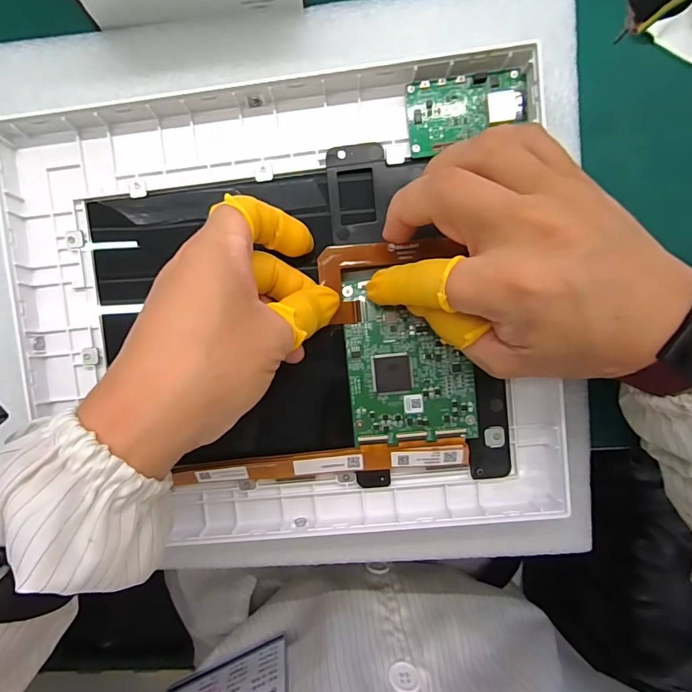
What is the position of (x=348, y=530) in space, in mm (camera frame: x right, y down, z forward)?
(1, 107, 239)

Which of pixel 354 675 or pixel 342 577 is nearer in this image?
pixel 354 675

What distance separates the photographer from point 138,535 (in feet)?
0.510

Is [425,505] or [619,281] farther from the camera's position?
[425,505]

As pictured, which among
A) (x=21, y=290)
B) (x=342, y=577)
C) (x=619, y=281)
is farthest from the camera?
(x=342, y=577)

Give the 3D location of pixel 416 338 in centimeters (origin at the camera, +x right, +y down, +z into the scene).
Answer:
(3.9, -0.4, 24.2)

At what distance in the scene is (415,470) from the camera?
249 mm

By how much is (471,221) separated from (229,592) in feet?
1.267

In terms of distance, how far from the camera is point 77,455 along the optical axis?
0.138 m

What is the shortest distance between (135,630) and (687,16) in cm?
153.3

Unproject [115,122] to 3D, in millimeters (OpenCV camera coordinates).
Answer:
(-132, -126, 243)

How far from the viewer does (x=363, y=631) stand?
0.278 m

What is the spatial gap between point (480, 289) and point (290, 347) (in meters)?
0.085

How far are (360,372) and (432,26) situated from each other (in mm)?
198

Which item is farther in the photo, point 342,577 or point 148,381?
point 342,577

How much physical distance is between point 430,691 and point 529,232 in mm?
270

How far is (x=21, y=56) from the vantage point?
25.4cm

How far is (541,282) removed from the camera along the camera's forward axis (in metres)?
0.168

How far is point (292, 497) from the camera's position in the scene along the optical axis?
0.251 meters

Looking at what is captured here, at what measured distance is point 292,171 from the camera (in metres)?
0.249

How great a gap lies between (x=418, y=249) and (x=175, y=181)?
147mm

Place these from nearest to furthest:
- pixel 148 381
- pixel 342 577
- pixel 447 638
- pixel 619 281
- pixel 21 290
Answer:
pixel 148 381 → pixel 619 281 → pixel 21 290 → pixel 447 638 → pixel 342 577

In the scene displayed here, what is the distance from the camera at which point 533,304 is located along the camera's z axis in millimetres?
173
